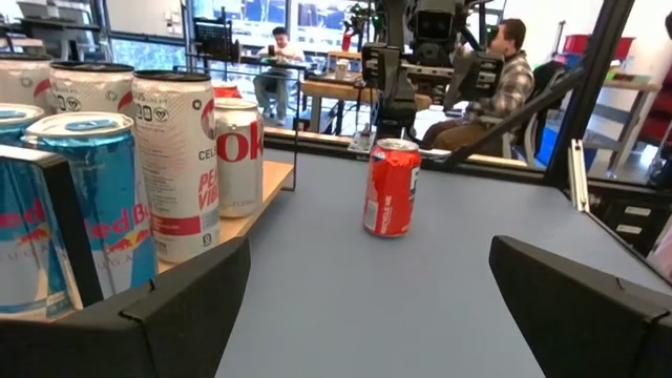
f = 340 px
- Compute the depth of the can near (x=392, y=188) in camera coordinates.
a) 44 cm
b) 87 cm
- a)
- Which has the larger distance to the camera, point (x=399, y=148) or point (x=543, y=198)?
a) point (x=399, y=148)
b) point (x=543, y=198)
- b)
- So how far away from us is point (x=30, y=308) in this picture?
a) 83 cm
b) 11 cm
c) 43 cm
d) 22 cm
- d)
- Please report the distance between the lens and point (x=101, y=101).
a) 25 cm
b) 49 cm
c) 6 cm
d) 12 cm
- a)
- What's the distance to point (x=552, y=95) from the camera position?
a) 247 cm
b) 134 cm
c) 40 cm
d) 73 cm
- d)
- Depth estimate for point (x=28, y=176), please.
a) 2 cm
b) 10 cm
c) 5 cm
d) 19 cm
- d)
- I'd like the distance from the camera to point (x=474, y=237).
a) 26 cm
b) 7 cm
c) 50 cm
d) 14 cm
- c)
